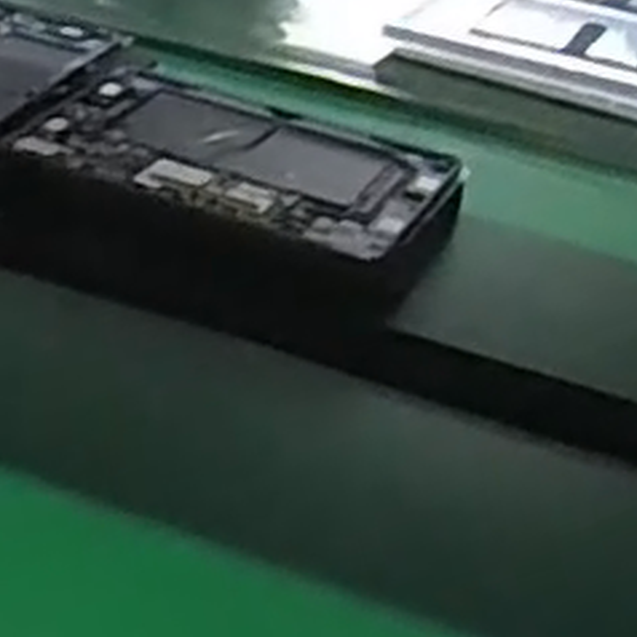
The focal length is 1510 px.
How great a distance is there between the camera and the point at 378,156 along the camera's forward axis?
0.997 meters

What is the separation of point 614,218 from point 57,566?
0.551 m

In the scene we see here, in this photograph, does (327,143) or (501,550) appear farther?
(327,143)

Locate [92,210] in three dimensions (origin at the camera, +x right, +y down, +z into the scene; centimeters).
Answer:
(-13.1, -6.3, 87.0)

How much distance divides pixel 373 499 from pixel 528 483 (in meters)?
0.089

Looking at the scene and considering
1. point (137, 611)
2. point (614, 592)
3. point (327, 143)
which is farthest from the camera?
point (327, 143)

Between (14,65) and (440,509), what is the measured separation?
0.441 meters

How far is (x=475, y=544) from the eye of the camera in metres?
0.837

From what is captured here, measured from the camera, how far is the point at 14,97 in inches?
39.06

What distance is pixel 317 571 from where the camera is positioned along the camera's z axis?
876mm

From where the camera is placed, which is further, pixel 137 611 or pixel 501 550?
pixel 501 550

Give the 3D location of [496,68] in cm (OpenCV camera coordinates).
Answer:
(14.4, -20.3, 121.7)

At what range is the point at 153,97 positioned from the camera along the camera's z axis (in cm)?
103.1

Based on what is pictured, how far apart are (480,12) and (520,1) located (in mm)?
54

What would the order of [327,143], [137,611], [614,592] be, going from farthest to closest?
[327,143]
[614,592]
[137,611]

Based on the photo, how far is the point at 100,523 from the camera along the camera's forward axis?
2.264 ft

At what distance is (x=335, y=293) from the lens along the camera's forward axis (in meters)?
0.859

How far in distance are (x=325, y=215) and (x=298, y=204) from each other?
0.061ft

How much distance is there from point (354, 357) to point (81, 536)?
23.1 centimetres

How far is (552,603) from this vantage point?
0.827m

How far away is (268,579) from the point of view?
66.3cm

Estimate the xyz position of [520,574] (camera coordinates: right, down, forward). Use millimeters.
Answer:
(107, 135, 831)
